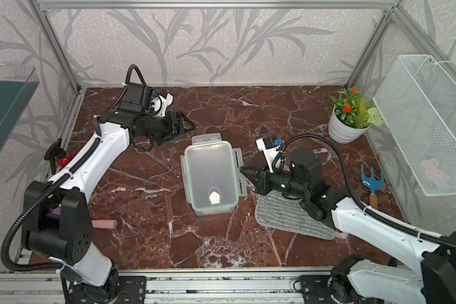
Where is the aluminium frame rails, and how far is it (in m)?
(391, 2), 0.952 m
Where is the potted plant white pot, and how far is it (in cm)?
(339, 132), 99.0 cm
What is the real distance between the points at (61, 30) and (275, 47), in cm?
81.0
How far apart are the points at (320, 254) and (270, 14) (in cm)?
78.1
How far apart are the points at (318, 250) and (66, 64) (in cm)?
109.6
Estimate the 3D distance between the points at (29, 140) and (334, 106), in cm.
104.6
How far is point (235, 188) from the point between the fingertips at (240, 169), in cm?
5.8
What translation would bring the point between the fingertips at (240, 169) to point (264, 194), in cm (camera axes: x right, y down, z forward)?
4.7, 4.6, -9.1
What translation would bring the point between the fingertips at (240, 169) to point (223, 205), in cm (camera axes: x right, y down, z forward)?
-4.8, 10.8, 1.2
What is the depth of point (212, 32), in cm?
107.8
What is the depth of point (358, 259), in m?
0.67
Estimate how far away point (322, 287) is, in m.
0.75
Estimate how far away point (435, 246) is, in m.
0.45
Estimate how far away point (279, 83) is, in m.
1.26
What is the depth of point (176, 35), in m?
1.08
